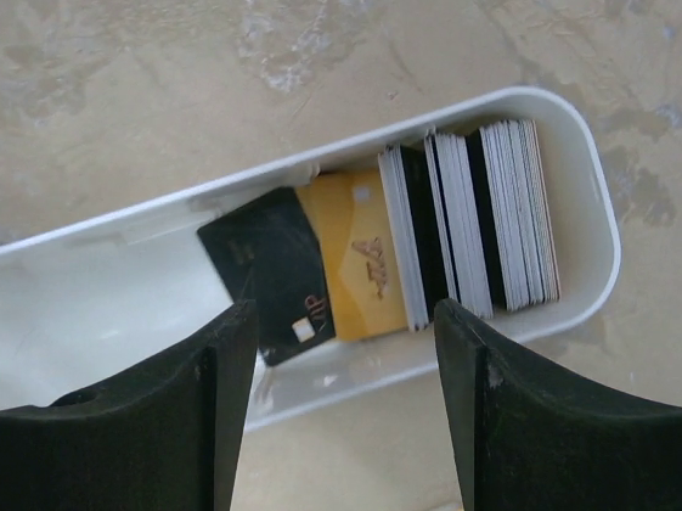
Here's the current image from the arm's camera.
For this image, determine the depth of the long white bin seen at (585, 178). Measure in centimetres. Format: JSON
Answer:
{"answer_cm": 21}
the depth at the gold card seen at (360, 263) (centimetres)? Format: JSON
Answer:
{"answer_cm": 25}
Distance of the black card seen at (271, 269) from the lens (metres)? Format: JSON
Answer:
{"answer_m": 0.26}
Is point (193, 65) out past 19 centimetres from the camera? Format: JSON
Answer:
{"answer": true}
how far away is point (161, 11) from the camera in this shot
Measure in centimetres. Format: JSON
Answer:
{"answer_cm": 26}
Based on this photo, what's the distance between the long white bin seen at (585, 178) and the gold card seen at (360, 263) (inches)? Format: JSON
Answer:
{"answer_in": 5}
